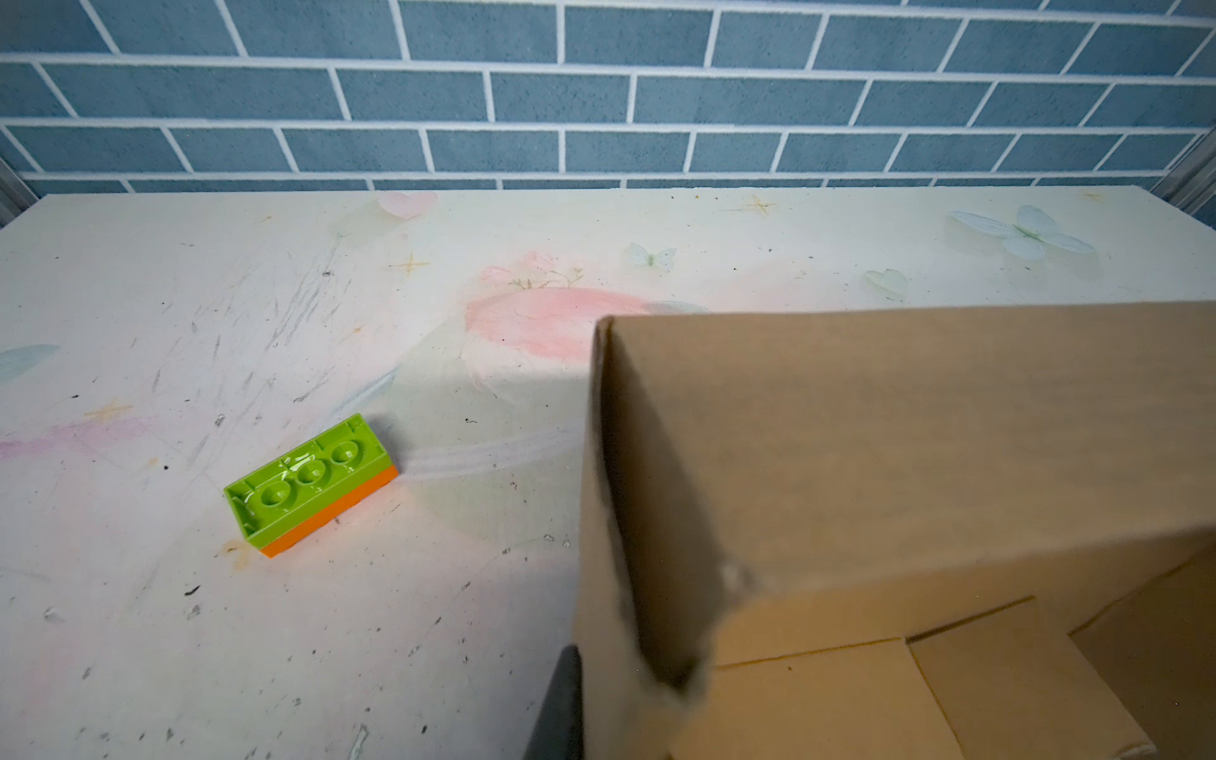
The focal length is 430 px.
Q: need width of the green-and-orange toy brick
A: Around 3.7 cm
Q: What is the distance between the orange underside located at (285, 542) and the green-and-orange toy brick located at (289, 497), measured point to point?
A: Around 2.0 cm
